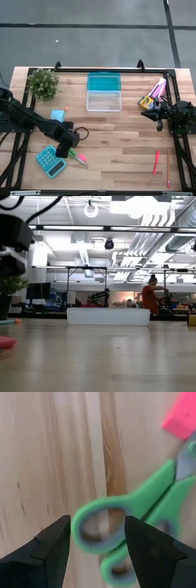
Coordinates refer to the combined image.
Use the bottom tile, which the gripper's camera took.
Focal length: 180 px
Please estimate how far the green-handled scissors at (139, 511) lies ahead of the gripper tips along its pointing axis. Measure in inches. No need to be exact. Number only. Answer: 1
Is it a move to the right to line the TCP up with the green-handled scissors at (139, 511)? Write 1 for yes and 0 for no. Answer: 1
